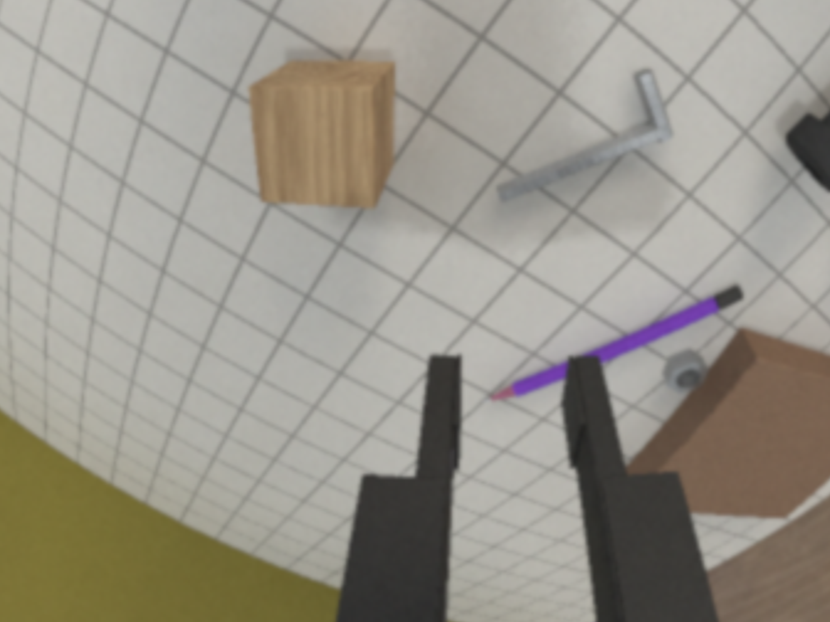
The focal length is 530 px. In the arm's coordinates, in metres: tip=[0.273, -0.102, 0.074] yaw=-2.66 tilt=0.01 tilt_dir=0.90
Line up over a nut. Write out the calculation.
Nut: at (687, 378)
Where the gripper would land: (506, 234)
Error right in the image ≈ 0.094 m
Error up in the image ≈ -0.079 m
Image right, in the arm's axes = (cos(yaw), sin(yaw)) = (cos(-2.66), sin(-2.66)) = (-0.886, -0.463)
Image up, in the arm's axes = (-sin(yaw), cos(yaw)) = (0.463, -0.886)
Move = error right × image right + error up × image up = 0.094 × (-0.886, -0.463) + (-0.079) × (0.463, -0.886) = (-0.120, 0.026) m
New position = tip + move = (0.273, -0.102) + (-0.120, 0.026) = (0.153, -0.076) m
Length of the move = √((-0.120)² + 0.026²) = 0.123 m
Already lined up (within 0.02 m)? 0.123 ≥ 0.02, so no
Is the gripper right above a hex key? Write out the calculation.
Hex key: at (606, 149)
Where the gripper would land: (506, 234)
Error right in the image ≈ 0.035 m
Error up in the image ≈ 0.041 m
Image right, in the arm's axes = (cos(yaw), sin(yaw)) = (cos(-2.66), sin(-2.66)) = (-0.886, -0.463)
Image up, in the arm's axes = (-sin(yaw), cos(yaw)) = (0.463, -0.886)
Move = error right × image right + error up × image up = 0.035 × (-0.886, -0.463) + 0.041 × (0.463, -0.886) = (-0.012, -0.053) m
New position = tip + move = (0.273, -0.102) + (-0.012, -0.053) = (0.261, -0.155) m
Length of the move = √((-0.012)² + (-0.053)²) = 0.054 m
Lined up (within 0.02 m)? 0.054 ≥ 0.02, so no
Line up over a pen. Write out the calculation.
Pen: at (628, 341)
Where the gripper would land: (506, 234)
Error right in the image ≈ 0.058 m
Error up in the image ≈ -0.052 m
Image right, in the arm's axes = (cos(yaw), sin(yaw)) = (cos(-2.66), sin(-2.66)) = (-0.886, -0.463)
Image up, in the arm's axes = (-sin(yaw), cos(yaw)) = (0.463, -0.886)
Move = error right × image right + error up × image up = 0.058 × (-0.886, -0.463) + (-0.052) × (0.463, -0.886) = (-0.075, 0.019) m
New position = tip + move = (0.273, -0.102) + (-0.075, 0.019) = (0.198, -0.083) m
Length of the move = √((-0.075)² + 0.019²) = 0.077 m
Already lined up (within 0.02 m)? 0.077 ≥ 0.02, so no
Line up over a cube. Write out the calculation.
Cube: at (324, 132)
Where the gripper would land: (506, 234)
Error right in the image ≈ -0.057 m
Error up in the image ≈ 0.057 m
Image right, in the arm's axes = (cos(yaw), sin(yaw)) = (cos(-2.66), sin(-2.66)) = (-0.886, -0.463)
Image up, in the arm's axes = (-sin(yaw), cos(yaw)) = (0.463, -0.886)
Move = error right × image right + error up × image up = -0.057 × (-0.886, -0.463) + 0.057 × (0.463, -0.886) = (0.077, -0.024) m
New position = tip + move = (0.273, -0.102) + (0.077, -0.024) = (0.350, -0.126) m
Length of the move = √(0.077² + (-0.024)²) = 0.081 m
Already lined up (within 0.02 m)? 0.081 ≥ 0.02, so no
